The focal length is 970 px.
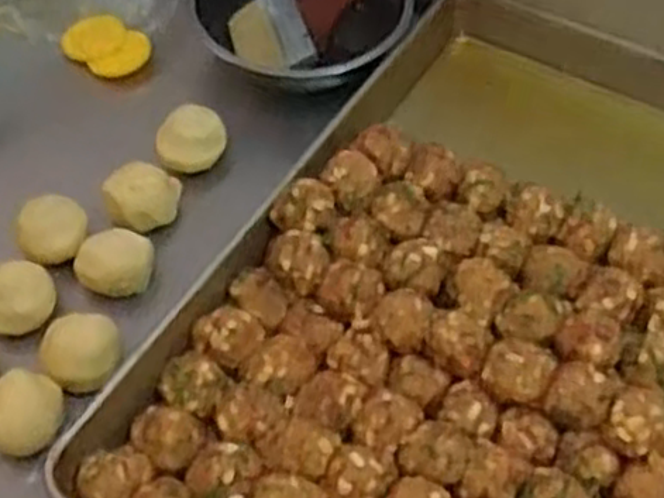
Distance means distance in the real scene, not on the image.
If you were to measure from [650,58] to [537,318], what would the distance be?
32.7 centimetres

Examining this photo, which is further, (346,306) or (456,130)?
(456,130)

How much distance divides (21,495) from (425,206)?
1.168ft

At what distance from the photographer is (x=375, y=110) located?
0.83 m

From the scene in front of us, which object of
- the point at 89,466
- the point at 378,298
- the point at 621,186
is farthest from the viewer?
the point at 621,186

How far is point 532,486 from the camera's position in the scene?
1.997 feet

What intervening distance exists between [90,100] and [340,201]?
305 mm

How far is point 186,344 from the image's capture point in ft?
2.19

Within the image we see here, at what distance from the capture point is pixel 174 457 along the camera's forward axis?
0.62 m

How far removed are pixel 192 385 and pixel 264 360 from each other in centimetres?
5.2

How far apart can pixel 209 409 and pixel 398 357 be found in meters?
0.13

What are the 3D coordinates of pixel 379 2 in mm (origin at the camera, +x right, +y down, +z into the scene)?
(43, -223, 874)

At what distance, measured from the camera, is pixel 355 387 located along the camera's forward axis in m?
0.65

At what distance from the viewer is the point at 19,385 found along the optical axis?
660mm

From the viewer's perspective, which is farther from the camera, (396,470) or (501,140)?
(501,140)

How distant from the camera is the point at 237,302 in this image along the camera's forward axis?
2.275 ft

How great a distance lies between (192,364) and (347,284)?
0.400 feet

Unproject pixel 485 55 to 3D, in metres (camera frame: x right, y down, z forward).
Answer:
(0.144, -0.181, 0.910)

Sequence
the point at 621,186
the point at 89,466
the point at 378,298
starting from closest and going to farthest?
the point at 89,466 < the point at 378,298 < the point at 621,186

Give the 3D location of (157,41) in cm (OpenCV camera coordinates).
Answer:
(-16.6, -19.6, 91.2)

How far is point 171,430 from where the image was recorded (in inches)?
24.34

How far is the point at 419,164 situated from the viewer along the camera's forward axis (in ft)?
2.48

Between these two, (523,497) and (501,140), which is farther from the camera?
(501,140)
